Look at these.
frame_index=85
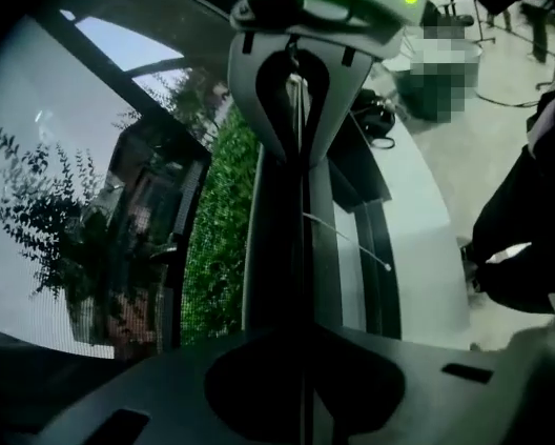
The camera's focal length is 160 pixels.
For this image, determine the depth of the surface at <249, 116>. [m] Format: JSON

{"answer_m": 0.124}

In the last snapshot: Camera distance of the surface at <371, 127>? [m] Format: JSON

{"answer_m": 0.754}

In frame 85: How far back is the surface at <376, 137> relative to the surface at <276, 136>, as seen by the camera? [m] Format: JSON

{"answer_m": 0.668}

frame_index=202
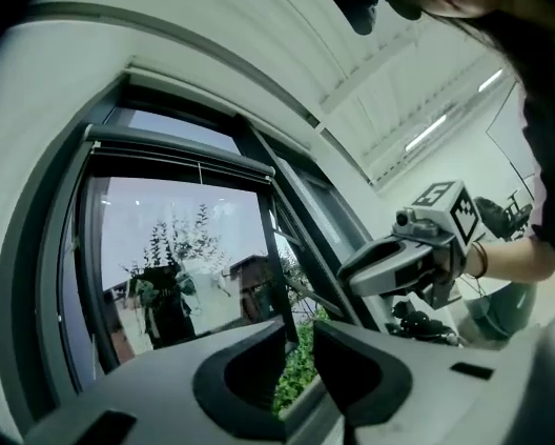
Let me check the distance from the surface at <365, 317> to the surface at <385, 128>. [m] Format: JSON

{"answer_m": 2.997}

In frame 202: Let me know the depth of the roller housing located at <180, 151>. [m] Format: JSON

{"answer_m": 0.451}

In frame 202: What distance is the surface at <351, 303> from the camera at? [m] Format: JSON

{"answer_m": 0.480}

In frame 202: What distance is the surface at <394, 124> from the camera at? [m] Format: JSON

{"answer_m": 2.116}

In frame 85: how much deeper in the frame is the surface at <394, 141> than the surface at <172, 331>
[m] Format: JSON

{"answer_m": 0.454}

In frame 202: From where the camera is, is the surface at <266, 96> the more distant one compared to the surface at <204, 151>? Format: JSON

{"answer": true}

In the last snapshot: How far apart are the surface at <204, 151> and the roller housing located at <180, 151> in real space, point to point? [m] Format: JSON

{"answer_m": 0.081}

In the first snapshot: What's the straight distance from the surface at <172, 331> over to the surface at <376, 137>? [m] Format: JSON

{"answer_m": 1.225}

